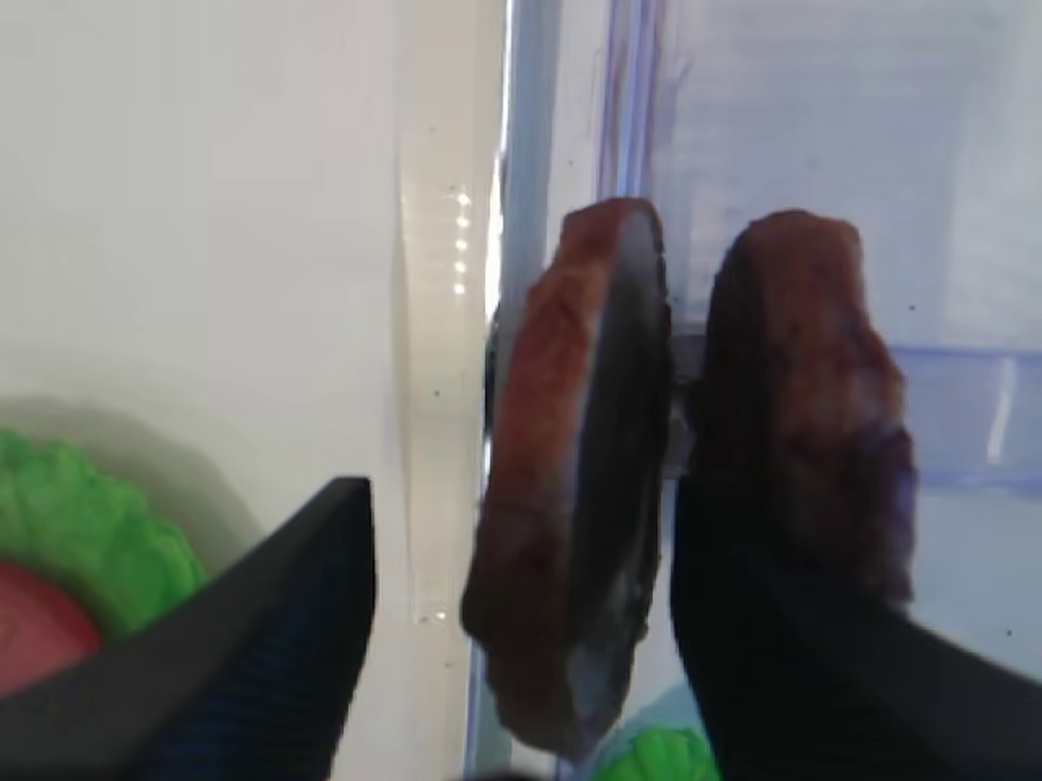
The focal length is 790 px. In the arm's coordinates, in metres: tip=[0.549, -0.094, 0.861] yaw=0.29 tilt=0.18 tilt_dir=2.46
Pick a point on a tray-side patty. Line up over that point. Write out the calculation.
Tray-side patty: pixel (570, 487)
Where the gripper would land: (522, 528)
Error right in the image ≈ 0.008 m
Error up in the image ≈ 0.015 m
Image right, in the arm's axes = (cos(yaw), sin(yaw)) = (cos(0.29), sin(0.29)) = (0.958, 0.286)
Image up, in the arm's axes = (-sin(yaw), cos(yaw)) = (-0.286, 0.958)
Move = error right × image right + error up × image up = 0.008 × (0.958, 0.286) + 0.015 × (-0.286, 0.958) = (0.003, 0.017) m
New position = tip + move = (0.549, -0.094) + (0.003, 0.017) = (0.552, -0.077) m
Distance to move = √(0.003² + 0.017²) = 0.017 m
Lined up to begin with (within 0.02 m)? 0.017 < 0.02, so yes
